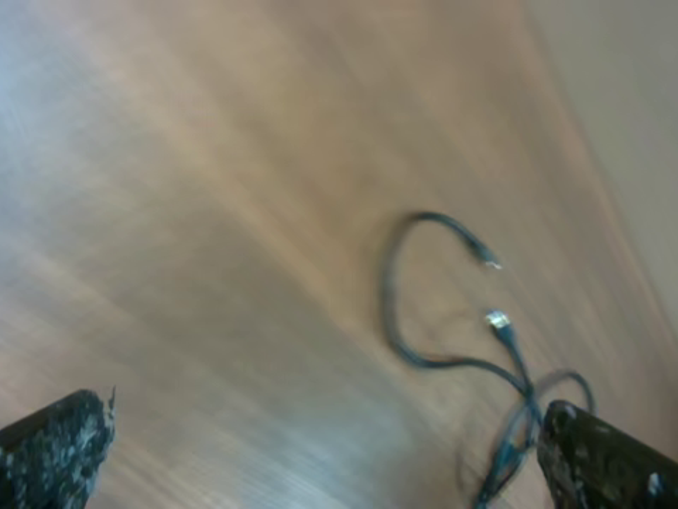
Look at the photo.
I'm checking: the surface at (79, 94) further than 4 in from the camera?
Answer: yep
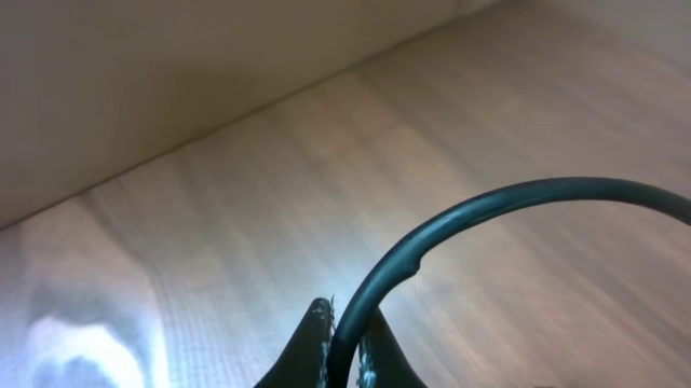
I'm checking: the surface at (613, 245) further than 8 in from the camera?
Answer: yep
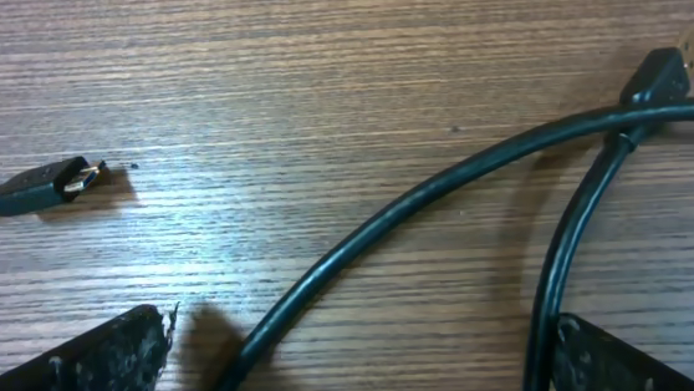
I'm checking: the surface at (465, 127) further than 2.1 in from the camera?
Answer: yep
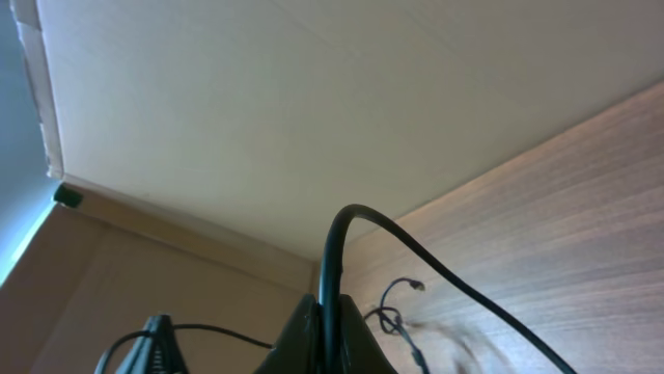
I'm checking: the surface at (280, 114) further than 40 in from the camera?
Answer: nope
